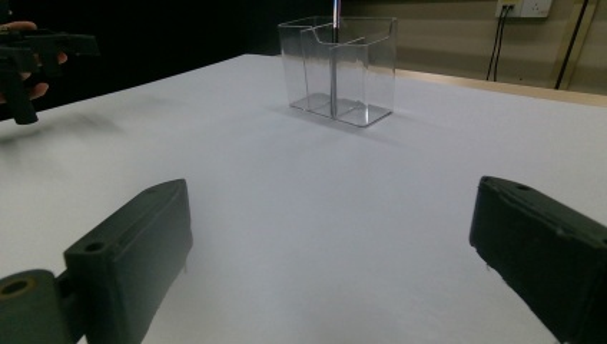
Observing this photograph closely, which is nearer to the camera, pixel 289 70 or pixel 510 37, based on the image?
pixel 289 70

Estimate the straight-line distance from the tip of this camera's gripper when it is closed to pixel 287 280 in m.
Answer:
0.090

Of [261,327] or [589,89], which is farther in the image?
[589,89]

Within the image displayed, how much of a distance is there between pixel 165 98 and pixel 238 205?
35.6 centimetres

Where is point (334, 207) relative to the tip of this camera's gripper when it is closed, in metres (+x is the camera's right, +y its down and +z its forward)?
(0.014, 0.020, 0.117)

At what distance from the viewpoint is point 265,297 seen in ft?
0.566

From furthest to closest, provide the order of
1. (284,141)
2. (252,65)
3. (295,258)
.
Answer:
(252,65) → (284,141) → (295,258)

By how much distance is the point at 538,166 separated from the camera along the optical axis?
237 millimetres

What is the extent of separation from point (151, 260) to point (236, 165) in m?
0.234

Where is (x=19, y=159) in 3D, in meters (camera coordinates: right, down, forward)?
(-0.340, -0.014, 0.370)

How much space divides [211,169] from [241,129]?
8.7 centimetres

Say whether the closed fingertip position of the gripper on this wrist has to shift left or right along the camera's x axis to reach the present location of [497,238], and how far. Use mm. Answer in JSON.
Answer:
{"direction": "right", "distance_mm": 42}

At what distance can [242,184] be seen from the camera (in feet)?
0.891

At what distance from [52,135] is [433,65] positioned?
4.971 feet

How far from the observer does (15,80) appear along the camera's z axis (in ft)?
1.262

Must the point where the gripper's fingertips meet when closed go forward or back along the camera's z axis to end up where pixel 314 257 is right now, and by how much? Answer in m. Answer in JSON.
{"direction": "forward", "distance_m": 0.080}

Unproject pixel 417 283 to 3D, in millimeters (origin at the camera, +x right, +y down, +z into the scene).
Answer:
(62, 60, 167)

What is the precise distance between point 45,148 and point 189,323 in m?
0.367

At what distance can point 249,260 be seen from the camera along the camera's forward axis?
0.197 m

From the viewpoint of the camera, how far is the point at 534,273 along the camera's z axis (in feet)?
0.227

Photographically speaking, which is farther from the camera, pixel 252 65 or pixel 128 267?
pixel 252 65

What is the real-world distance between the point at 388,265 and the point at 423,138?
0.160 metres

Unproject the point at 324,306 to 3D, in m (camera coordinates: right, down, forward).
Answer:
(0.011, 0.071, 0.163)

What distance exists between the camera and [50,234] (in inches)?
9.66

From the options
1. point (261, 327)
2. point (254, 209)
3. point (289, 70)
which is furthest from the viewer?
point (289, 70)

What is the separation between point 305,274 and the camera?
18.2 centimetres

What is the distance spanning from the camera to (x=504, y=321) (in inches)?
5.66
